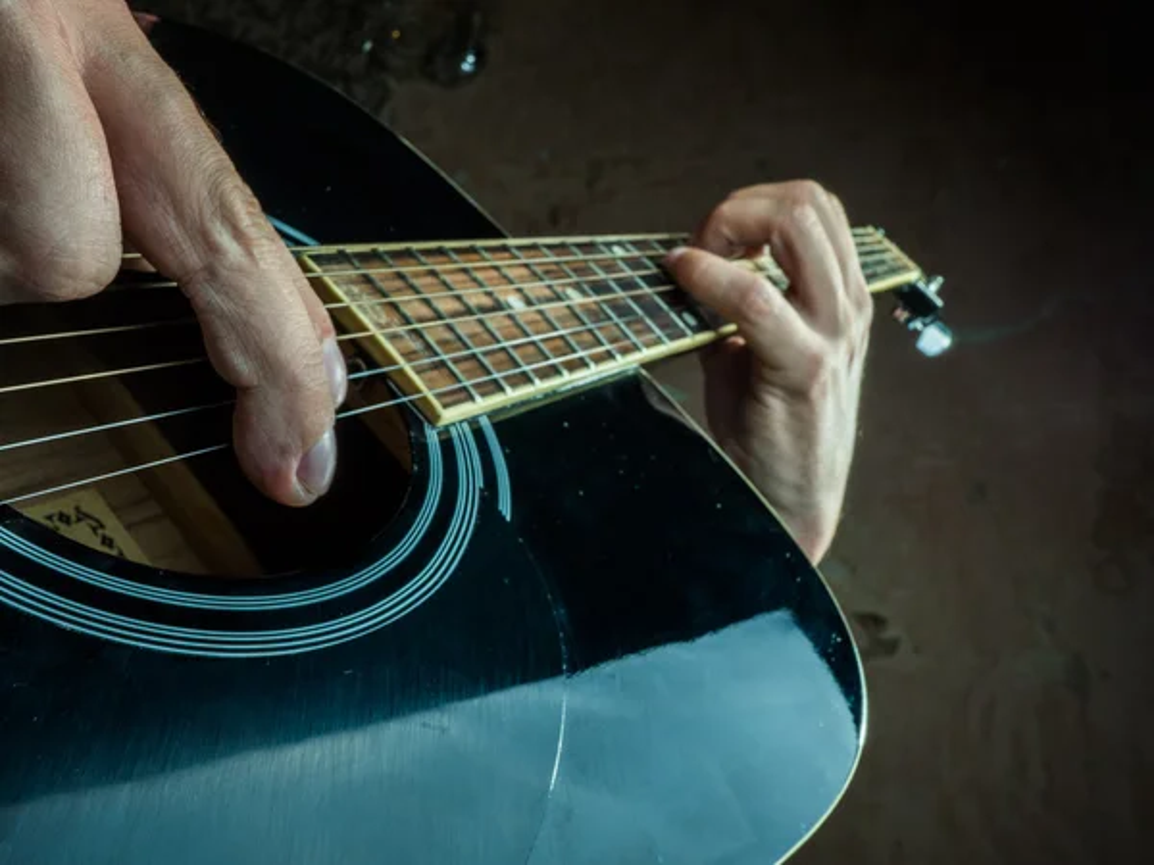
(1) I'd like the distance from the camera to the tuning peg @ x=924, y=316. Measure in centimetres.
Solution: ~81.8 centimetres.
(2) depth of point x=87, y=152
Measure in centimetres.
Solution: ~46.1 centimetres.
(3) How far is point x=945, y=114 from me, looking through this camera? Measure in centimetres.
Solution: ~104.1 centimetres.
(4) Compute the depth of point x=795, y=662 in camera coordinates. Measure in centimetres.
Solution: ~58.5 centimetres.
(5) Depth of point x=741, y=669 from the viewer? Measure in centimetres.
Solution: ~56.7 centimetres.
